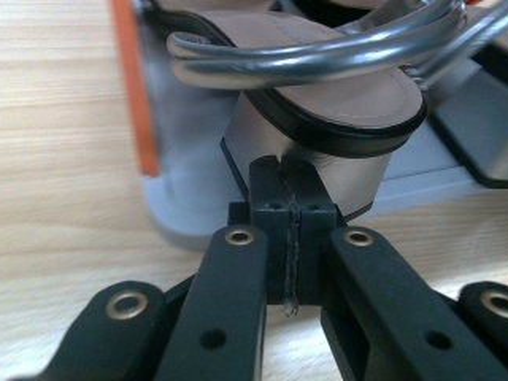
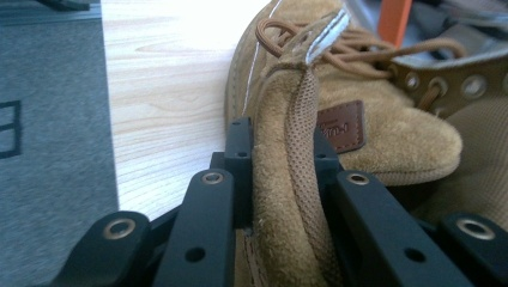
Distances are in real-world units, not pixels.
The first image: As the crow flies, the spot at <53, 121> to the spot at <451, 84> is 0.187 m.
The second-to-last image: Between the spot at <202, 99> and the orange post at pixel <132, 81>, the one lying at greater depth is the spot at <202, 99>.
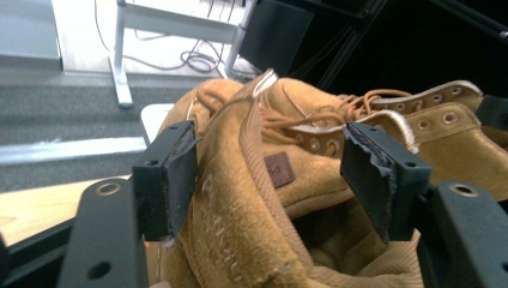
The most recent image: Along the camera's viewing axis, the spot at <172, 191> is 0.078 m out.
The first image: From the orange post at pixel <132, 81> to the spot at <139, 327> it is 0.094 m.
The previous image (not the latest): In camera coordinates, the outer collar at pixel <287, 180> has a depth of 0.076 m.
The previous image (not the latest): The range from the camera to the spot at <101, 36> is 0.984 m.
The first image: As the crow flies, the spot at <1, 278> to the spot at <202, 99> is 0.110 m.
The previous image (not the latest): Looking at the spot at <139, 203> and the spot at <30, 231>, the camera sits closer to the spot at <139, 203>.
